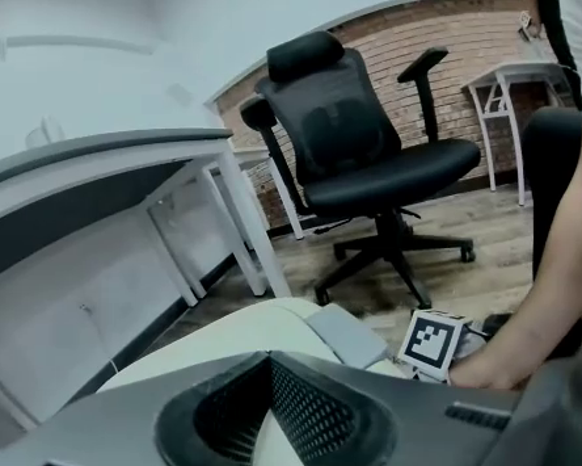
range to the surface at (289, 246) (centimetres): 160.3
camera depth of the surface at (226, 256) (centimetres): 158.9
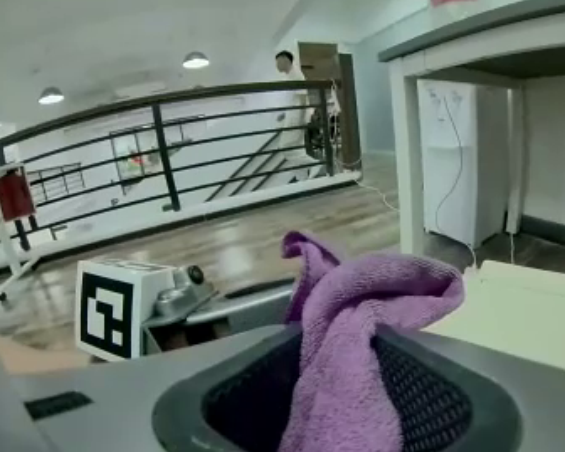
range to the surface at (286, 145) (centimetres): 234.7
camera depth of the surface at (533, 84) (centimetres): 62.7
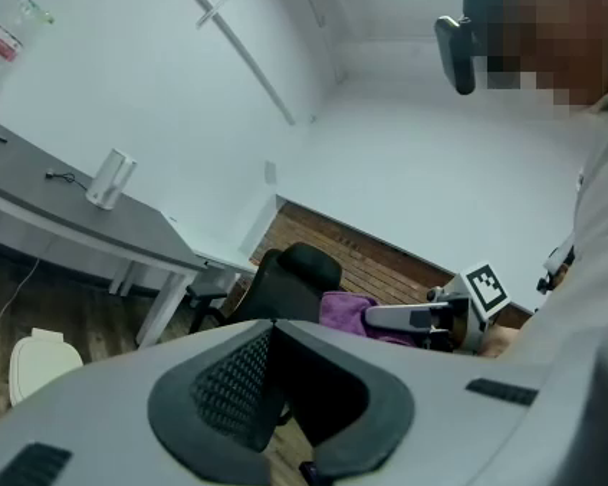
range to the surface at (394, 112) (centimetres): 179.8
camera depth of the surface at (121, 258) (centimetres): 128.4
